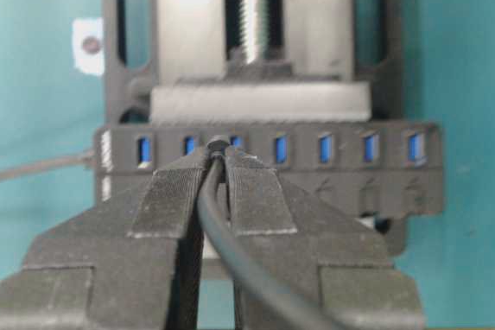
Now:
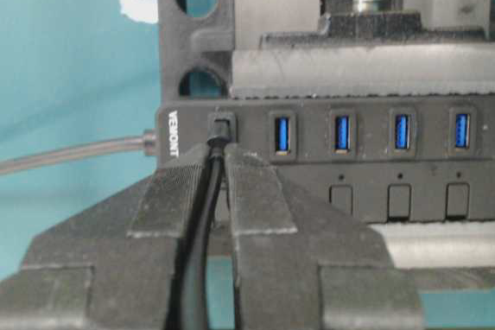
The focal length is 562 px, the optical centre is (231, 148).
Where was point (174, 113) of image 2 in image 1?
[106, 134]
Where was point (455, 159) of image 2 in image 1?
[321, 170]
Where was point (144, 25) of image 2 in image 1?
[93, 75]
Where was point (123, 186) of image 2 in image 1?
[71, 205]
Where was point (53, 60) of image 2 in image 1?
[18, 103]
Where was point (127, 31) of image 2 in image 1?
[79, 81]
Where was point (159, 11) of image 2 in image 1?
[104, 65]
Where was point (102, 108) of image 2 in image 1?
[56, 141]
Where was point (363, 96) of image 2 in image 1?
[251, 123]
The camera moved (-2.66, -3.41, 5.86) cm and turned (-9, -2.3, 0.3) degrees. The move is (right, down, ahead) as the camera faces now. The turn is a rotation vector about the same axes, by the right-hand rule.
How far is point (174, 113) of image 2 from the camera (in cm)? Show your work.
In image 1: (106, 134)
Lens distortion: small
Without the rotation = (106, 134) rotated by (9, 2.3, -0.3) degrees = (127, 46)
Parallax in y = 46 - 113 = -67 px
Pixels from centre = 46 - 148 = -102 px
Depth = (focal length * move down - pixels from centre * move ahead) / parallax = (562 * (-3.41) - (-102) * 5.86) / (-67) = (-1916.42 - (-597.72)) / (-67) = -1318.7 / (-67) = 19.7 cm
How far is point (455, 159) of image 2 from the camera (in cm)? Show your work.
In image 1: (321, 170)
Lens distortion: small
Without the rotation = (321, 170) rotated by (9, 2.3, -0.3) degrees = (345, 81)
Parallax in x = 345 - 455 = -110 px
Pixels from centre = 345 - 231 = 114 px
Depth = (focal length * move right - pixels from centre * move ahead) / parallax = (562 * (-2.66) - 114 * 5.86) / (-110) = (-1494.92 - 668.04) / (-110) = -2162.96 / (-110) = 19.7 cm
